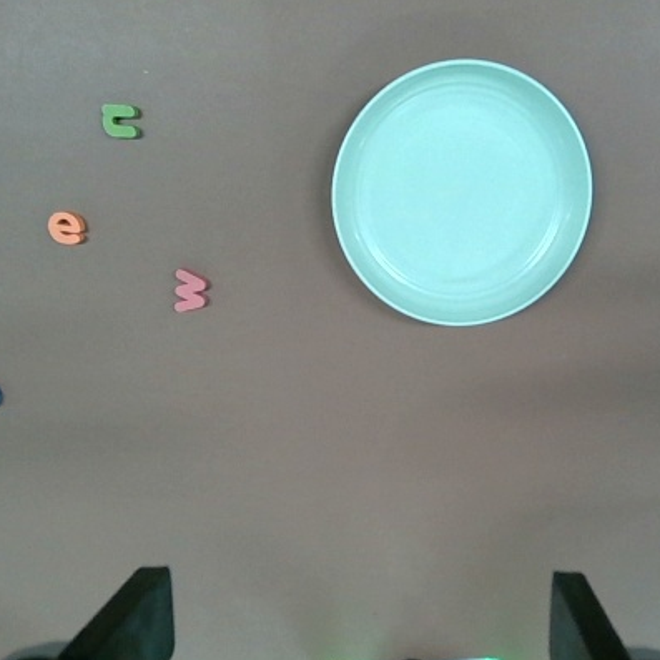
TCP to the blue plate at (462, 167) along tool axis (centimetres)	35
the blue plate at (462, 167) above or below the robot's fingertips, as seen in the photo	above
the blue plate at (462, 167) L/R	right
